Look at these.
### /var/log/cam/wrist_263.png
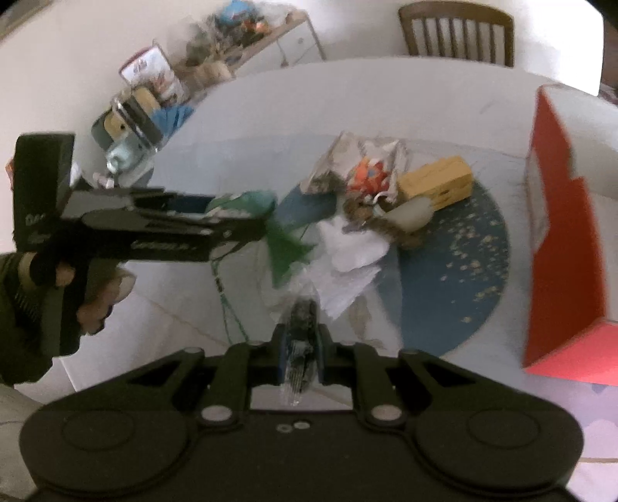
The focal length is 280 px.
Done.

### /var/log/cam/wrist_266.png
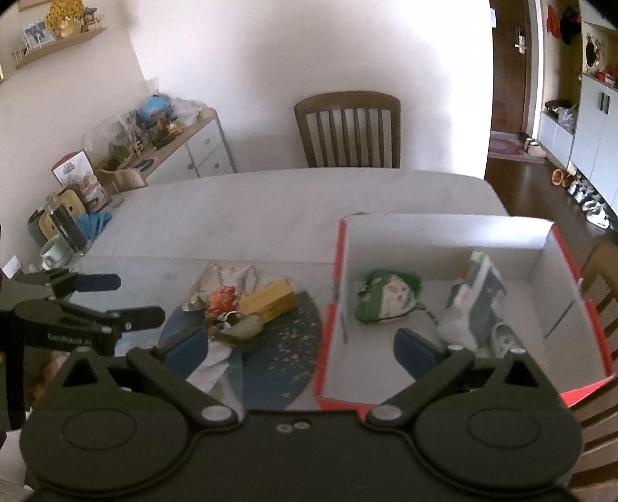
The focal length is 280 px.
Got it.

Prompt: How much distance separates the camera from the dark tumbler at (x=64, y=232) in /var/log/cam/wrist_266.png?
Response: 0.551 m

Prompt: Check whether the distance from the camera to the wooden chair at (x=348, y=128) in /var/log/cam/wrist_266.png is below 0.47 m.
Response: no

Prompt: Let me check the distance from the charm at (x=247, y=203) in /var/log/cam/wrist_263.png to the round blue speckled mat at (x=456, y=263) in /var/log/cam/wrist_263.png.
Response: 0.172 m

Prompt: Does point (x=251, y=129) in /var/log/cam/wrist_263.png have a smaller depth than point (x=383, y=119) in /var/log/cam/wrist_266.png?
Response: yes

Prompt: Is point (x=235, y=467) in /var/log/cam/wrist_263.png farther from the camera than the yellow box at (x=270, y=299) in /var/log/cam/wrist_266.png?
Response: no

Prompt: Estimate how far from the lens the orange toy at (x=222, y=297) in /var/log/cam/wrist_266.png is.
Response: 0.375 m

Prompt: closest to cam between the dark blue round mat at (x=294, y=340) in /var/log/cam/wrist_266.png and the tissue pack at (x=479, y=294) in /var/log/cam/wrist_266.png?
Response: the tissue pack

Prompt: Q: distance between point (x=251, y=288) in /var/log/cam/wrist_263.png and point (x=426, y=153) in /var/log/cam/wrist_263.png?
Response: 0.237 m

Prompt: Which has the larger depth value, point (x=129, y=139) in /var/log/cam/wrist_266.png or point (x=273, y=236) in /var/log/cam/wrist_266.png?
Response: point (x=129, y=139) in /var/log/cam/wrist_266.png

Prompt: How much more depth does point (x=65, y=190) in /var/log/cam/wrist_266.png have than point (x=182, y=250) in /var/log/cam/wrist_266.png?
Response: 0.130 m

